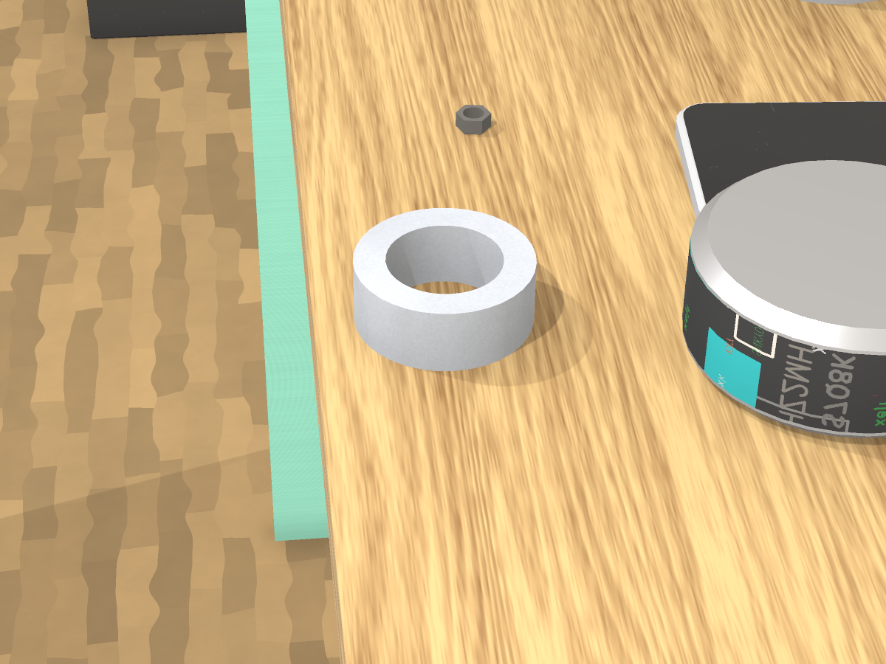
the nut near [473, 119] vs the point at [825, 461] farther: nut near [473, 119]
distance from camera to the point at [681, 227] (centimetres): 59
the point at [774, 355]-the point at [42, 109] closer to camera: point at [774, 355]
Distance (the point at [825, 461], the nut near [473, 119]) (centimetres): 18
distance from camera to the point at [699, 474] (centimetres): 50
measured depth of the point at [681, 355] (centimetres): 54
